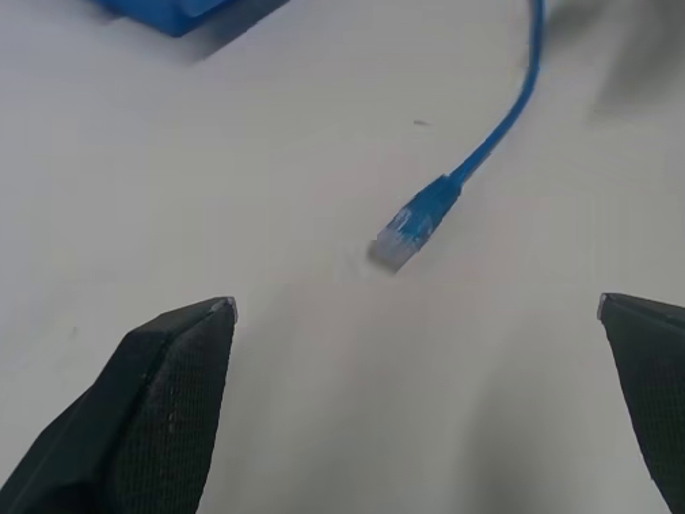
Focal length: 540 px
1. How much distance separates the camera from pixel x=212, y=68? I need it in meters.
~0.233 m
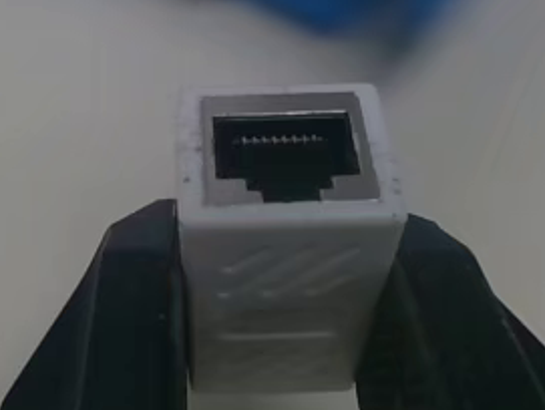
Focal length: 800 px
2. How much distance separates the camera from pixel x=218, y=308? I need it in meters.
~0.082 m
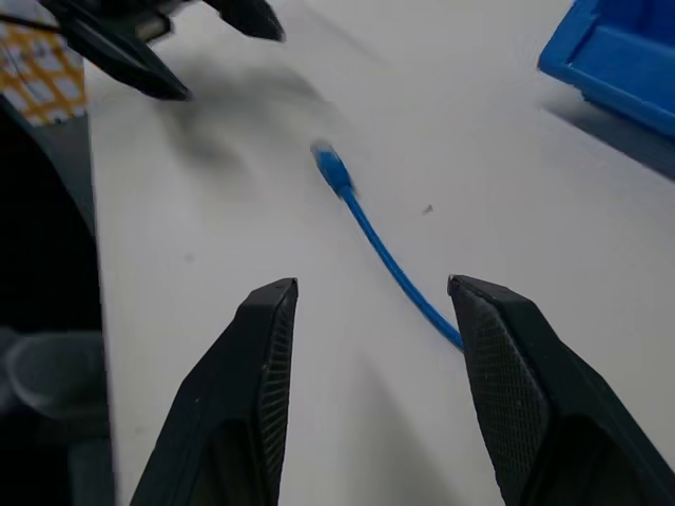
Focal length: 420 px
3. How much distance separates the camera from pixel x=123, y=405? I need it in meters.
~0.178 m
